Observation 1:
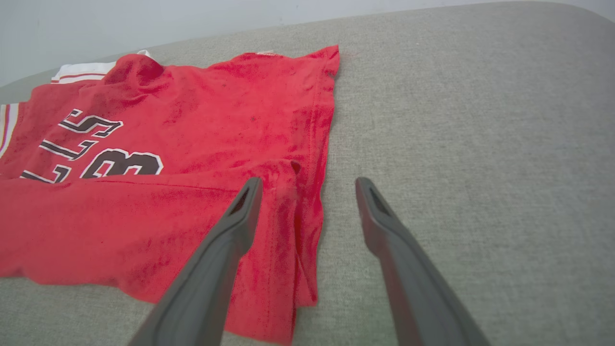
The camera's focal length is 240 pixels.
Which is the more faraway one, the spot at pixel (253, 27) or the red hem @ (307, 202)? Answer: The spot at pixel (253, 27).
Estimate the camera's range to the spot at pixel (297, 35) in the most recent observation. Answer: 0.303 m.
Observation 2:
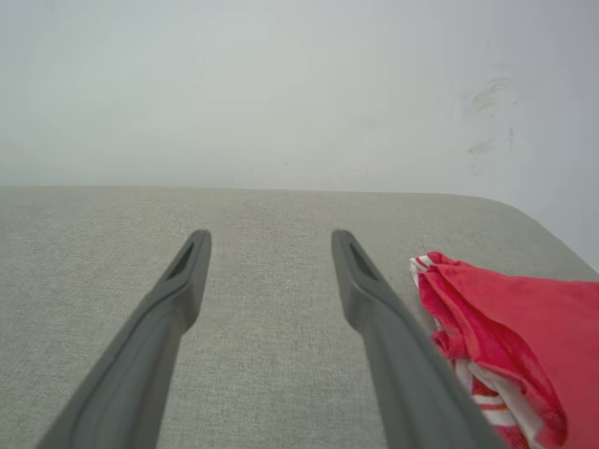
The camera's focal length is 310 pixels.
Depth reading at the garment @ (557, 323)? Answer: 0.218 m.
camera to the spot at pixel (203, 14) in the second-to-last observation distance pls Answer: 0.487 m.
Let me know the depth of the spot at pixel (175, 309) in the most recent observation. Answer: 0.075 m.
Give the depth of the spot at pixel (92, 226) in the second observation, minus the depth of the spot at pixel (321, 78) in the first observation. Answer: 0.134 m.
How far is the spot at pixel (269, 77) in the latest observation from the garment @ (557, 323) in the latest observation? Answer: 0.508 m.
